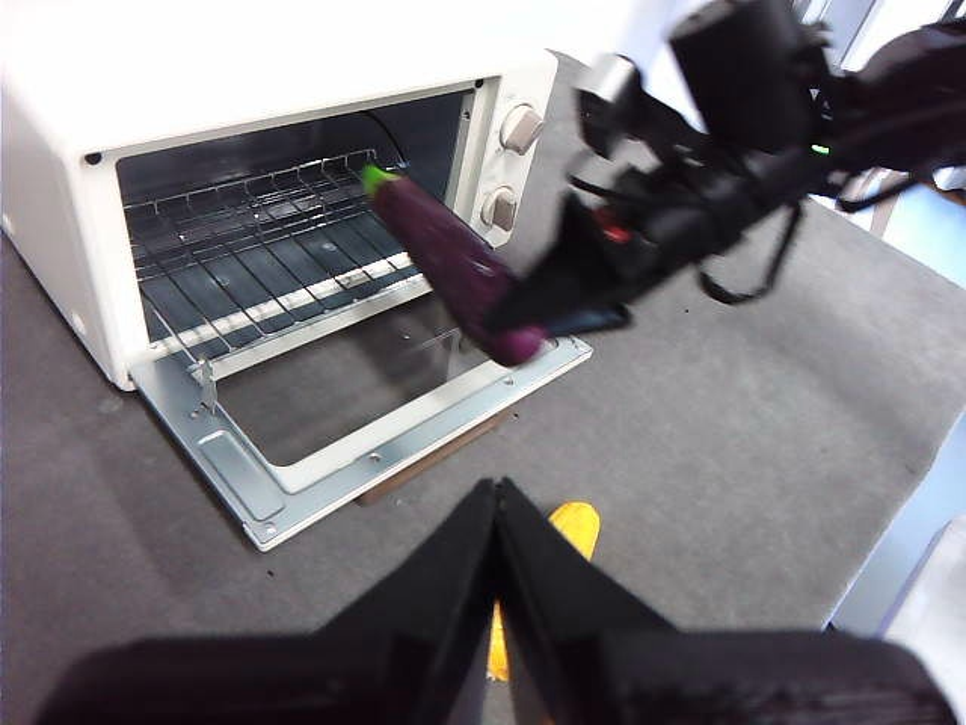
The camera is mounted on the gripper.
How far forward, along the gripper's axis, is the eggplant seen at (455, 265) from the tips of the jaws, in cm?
Around 28.7 centimetres
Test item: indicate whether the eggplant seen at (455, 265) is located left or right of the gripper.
Left
